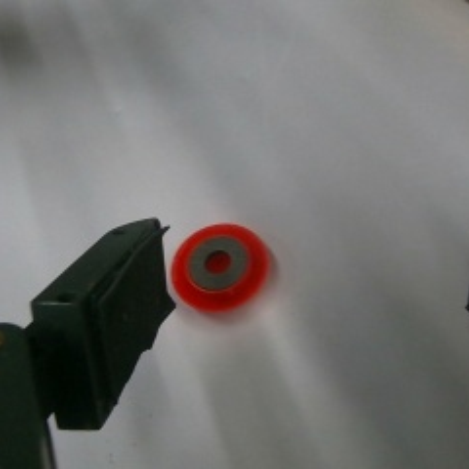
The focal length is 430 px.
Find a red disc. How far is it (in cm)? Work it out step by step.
Location: (219, 260)
Endpoints: (186, 301), (252, 235)
Size in the image = sqrt((252 - 186)**2 + (301 - 235)**2) = 93 px
True size ~ 2.8 cm
Depth = focal length * true size / size in the image = 430 * 2.8 / 93 = 12.9 cm
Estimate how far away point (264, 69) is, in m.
0.182
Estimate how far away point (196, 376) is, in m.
0.116
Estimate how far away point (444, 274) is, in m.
0.127
